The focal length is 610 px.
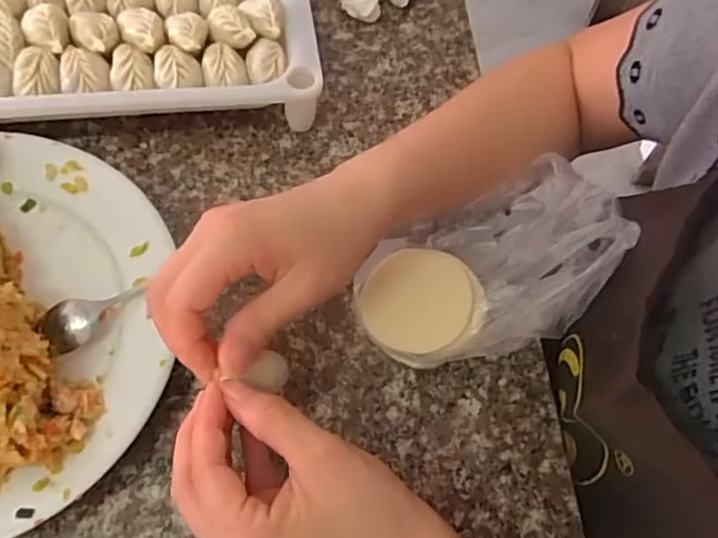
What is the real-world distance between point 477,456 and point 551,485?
0.045 meters

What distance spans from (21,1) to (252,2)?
0.157 metres

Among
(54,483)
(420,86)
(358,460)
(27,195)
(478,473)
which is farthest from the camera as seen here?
(420,86)

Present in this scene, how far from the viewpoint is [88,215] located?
0.385 meters

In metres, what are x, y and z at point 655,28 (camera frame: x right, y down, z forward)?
(0.157, -0.127, 0.332)

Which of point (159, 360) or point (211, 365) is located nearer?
point (211, 365)

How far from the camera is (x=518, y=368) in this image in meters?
0.378

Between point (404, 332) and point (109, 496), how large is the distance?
0.185 m

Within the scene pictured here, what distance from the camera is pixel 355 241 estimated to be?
0.302m

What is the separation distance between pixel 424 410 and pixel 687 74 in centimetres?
22.9

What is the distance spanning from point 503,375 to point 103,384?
23.4cm

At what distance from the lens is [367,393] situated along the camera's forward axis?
14.29 inches

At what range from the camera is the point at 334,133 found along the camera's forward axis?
0.446 m

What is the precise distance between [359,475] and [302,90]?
256 millimetres

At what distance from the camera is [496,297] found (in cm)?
34.9

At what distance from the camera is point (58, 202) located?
1.275ft

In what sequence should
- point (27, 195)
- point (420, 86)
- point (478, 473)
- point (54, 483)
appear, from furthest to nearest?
point (420, 86) > point (27, 195) > point (478, 473) > point (54, 483)

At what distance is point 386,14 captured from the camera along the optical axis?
509 mm

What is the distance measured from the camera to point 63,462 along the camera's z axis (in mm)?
313

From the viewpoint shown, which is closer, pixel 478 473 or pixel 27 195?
pixel 478 473

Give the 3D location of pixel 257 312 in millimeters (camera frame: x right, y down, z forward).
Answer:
(-46, 20, 281)

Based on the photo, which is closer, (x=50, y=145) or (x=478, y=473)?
(x=478, y=473)

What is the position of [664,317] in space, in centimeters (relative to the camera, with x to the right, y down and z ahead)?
(15.7, 2.6, 31.2)
